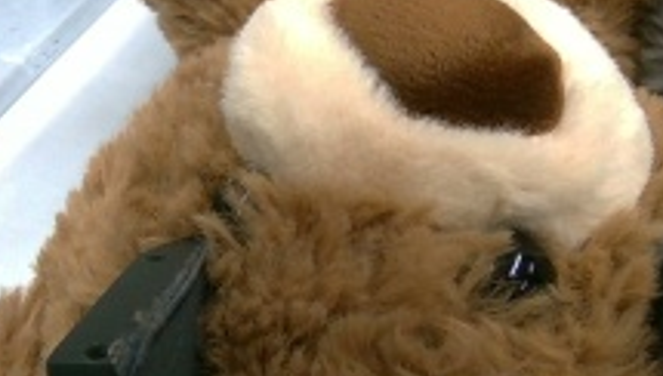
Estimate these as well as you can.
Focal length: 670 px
Say the depth of the surface at (47, 94). Give it in millimetres.
=> 253
How far does the camera sit from the surface at (661, 20)? Give it in millimetres.
=> 139
How much distance separates the camera from the surface at (605, 134)? Give it in millimetres.
=> 86
Along the viewing direction, how far away is the surface at (35, 309)? Give it in millimetres.
=> 98
Which is closer: the surface at (377, 331), the surface at (29, 7)?
=> surface at (377, 331)
Checking: how far is the surface at (257, 57) from my camera right now? Give it in millimetres.
=> 92
